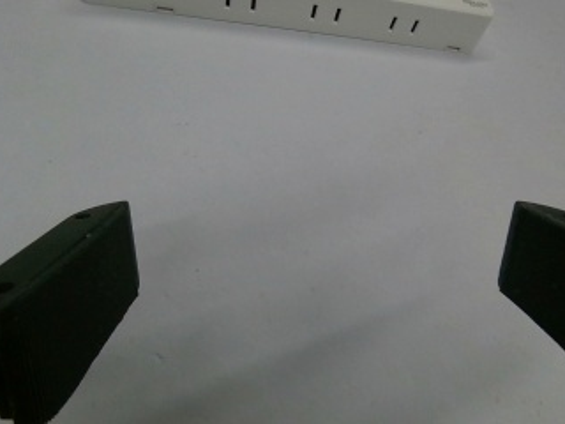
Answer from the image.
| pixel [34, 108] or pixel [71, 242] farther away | pixel [34, 108] |
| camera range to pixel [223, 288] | 4.9 inches |
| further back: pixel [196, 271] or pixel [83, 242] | pixel [196, 271] |
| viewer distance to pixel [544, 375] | 5.0 inches |
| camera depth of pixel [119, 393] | 4.1 inches |
